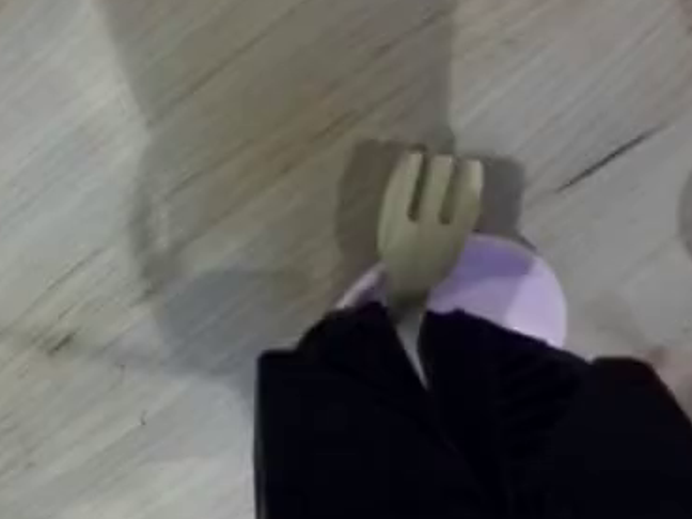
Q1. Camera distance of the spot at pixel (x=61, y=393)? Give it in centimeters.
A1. Approx. 20.8 cm

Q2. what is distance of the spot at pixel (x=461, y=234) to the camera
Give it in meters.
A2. Approx. 0.216 m

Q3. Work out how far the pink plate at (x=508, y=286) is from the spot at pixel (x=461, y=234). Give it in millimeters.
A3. Approx. 23 mm

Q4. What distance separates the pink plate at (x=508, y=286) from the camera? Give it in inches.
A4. Approx. 8.8 in

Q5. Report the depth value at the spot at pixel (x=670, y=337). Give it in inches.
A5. Approx. 10.3 in

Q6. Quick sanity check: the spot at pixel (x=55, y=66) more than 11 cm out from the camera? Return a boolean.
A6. True

